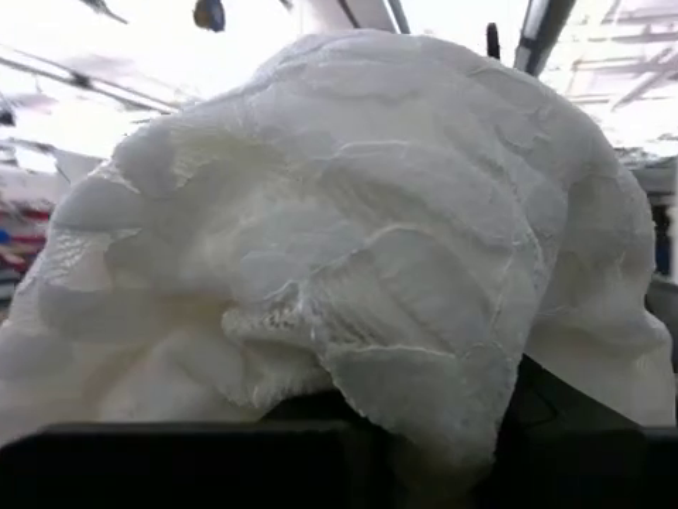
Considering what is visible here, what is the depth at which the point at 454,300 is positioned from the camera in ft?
0.232

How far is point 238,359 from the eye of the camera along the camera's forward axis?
3.13 inches

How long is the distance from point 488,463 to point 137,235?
0.242 feet

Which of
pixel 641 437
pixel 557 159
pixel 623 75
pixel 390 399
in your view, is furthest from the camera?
pixel 623 75

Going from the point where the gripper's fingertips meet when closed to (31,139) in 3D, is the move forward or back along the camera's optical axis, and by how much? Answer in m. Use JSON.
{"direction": "forward", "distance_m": 4.605}

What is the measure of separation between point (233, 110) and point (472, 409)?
6.9 cm

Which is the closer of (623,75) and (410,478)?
(410,478)

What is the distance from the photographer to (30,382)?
0.094m

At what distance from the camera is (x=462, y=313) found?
7.0 cm

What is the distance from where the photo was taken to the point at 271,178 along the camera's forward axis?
0.085 m

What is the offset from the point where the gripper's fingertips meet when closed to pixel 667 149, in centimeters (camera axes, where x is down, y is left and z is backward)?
(-111.0, -337.4, -431.3)

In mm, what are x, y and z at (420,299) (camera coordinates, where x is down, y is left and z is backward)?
(7, -13, -70)

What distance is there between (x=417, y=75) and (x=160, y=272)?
62mm

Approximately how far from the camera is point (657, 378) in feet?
0.336

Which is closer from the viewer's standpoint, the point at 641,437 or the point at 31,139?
the point at 641,437

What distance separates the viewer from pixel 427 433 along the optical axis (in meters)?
0.067

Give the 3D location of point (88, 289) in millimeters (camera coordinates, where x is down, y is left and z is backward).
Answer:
(7, 47, -91)

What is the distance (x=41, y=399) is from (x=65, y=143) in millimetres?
5432

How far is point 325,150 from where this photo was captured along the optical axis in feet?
0.267

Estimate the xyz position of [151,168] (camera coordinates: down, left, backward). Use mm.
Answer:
(-16, 35, -90)

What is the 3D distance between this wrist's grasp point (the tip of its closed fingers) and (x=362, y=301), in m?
0.043

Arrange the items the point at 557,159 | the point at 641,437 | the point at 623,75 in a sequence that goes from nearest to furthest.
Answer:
the point at 641,437 → the point at 557,159 → the point at 623,75

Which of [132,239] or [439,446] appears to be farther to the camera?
[132,239]

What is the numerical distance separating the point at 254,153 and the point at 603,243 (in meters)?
0.077

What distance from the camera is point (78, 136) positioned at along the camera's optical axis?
15.541 ft

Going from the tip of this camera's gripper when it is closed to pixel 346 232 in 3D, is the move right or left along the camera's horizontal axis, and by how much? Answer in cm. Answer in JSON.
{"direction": "left", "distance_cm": 1.8}
